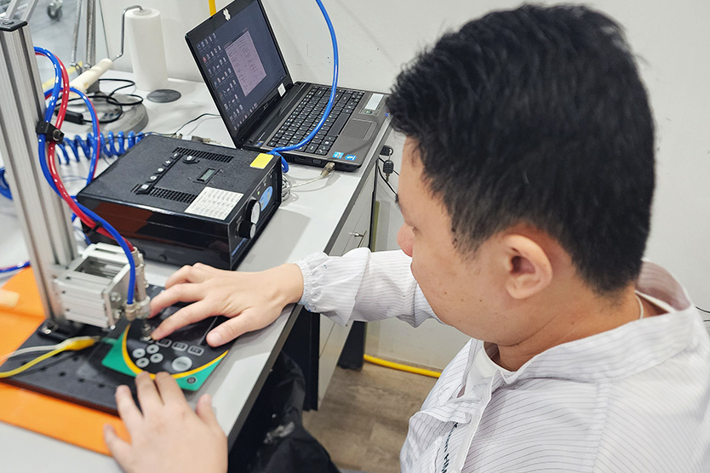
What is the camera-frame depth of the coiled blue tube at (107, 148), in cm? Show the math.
Opposite edges: (59, 150), (145, 137)
Real size parallel to the image plane ~ 19.3 cm
Size in the image = sqrt((145 - 59)**2 + (150 - 137)**2) = 87 px
Focal length ~ 570 px
Depth = focal length * real size / size in the image = 570 * 19.3 / 87 = 126.4 cm
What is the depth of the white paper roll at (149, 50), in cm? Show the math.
Opposite edges: (140, 9), (150, 91)
Real size parallel to the image plane ~ 22.4 cm
Size in the image = sqrt((150 - 140)**2 + (91 - 9)**2) = 83 px
Depth = focal length * real size / size in the image = 570 * 22.4 / 83 = 153.8 cm
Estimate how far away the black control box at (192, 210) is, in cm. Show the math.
Opposite edges: (83, 187), (268, 221)
Real size parallel to the image plane ~ 32.2 cm
Size in the image = sqrt((268 - 83)**2 + (221 - 187)**2) = 188 px
Depth = focal length * real size / size in the image = 570 * 32.2 / 188 = 97.6 cm
